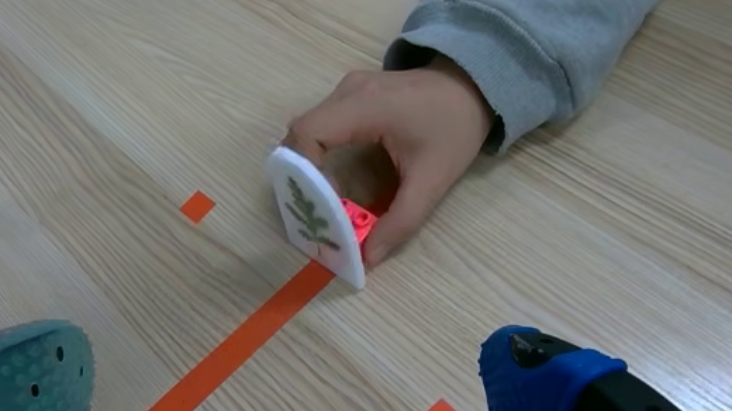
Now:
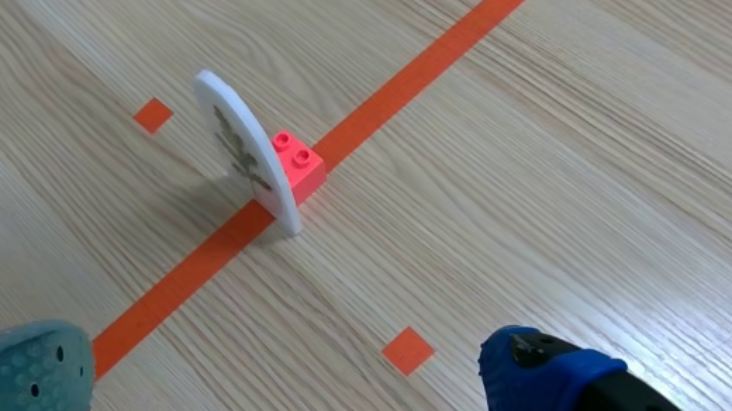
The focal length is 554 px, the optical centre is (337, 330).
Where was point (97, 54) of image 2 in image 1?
[148, 154]
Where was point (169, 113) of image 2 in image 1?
[212, 204]
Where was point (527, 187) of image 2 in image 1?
[550, 262]
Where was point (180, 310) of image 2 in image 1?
[222, 387]
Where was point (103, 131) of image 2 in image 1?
[152, 222]
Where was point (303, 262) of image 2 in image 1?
[338, 339]
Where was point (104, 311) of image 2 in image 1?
[152, 389]
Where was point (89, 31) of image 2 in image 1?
[141, 134]
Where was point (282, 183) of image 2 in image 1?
moved
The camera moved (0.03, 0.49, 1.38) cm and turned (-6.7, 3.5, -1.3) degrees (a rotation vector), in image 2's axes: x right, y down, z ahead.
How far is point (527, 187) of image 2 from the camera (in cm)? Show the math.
Same point in image 1: (550, 262)
Lens distortion: small
Corrected for the turn = (550, 262) rotated by (6.7, -3.5, 1.3) degrees = (518, 202)
Parallax in y = 202 - 187 = 15 px
Pixels from centre = 202 - 330 = -128 px
Depth = (focal length * move down - pixels from centre * move ahead) / parallax = (554 * 0.49 - (-128) * 1.38) / 15 = (271.46 - (-176.64)) / 15 = 448.1 / 15 = 29.9 cm
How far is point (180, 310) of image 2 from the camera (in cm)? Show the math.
Same point in image 1: (222, 387)
Lens distortion: small
Corrected for the turn = (222, 387) rotated by (6.7, -3.5, 1.3) degrees = (186, 319)
Parallax in y = 319 - 310 = 9 px, too small to triangulate
Depth by eye: about 30.1 cm
